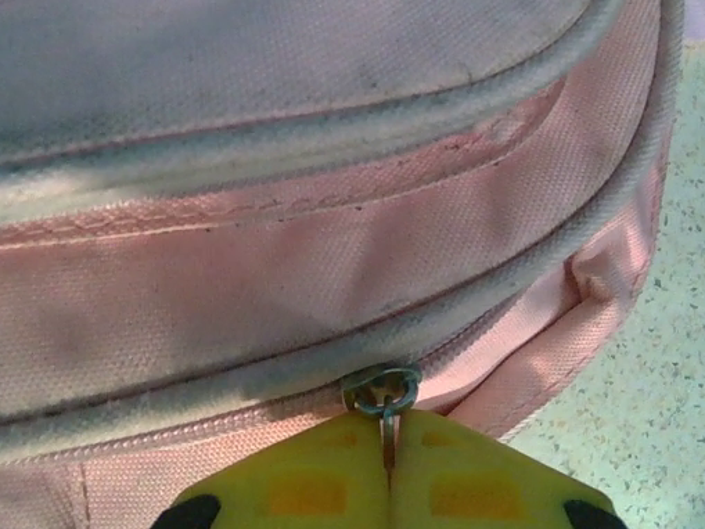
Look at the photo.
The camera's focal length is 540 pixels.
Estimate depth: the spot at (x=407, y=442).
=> ~7.8 cm
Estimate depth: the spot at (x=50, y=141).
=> ~6.4 cm
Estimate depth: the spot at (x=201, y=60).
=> ~6.8 cm
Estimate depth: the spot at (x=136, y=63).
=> ~6.8 cm
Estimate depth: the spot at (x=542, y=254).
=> ~8.2 cm
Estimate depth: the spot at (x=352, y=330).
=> ~7.9 cm
